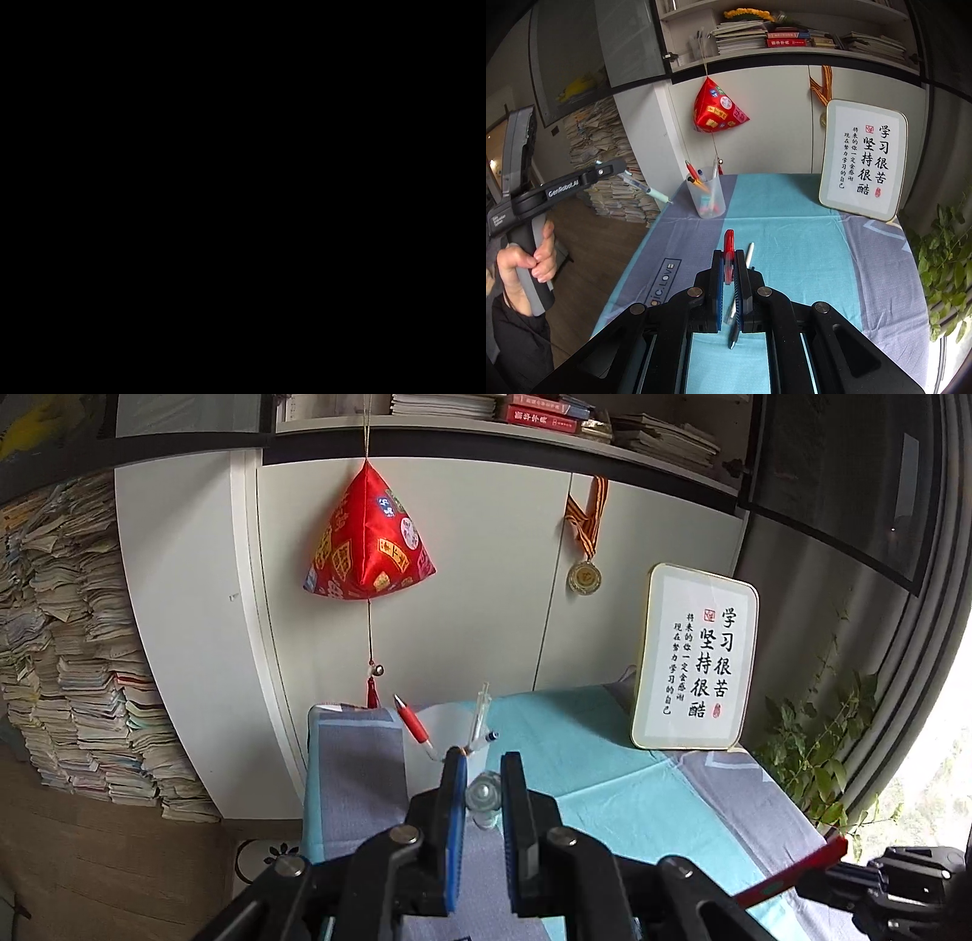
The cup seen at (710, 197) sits 387 millimetres from the camera.
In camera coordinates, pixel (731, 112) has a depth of 552 millimetres.
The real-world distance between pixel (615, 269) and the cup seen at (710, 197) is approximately 1019 millimetres.
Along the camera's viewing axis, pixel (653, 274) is 322 millimetres out.
